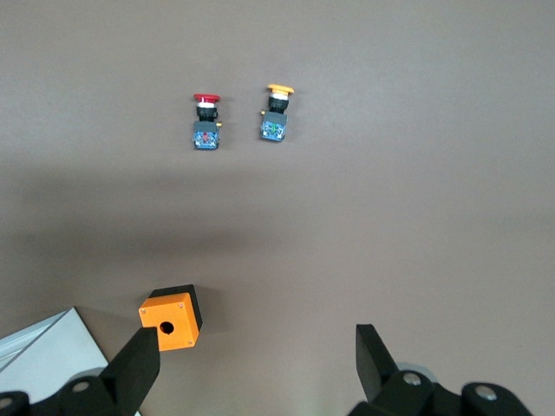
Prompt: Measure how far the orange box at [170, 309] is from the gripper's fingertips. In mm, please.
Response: approx. 392mm

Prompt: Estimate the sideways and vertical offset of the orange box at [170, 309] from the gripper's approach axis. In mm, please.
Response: left 153mm; down 134mm

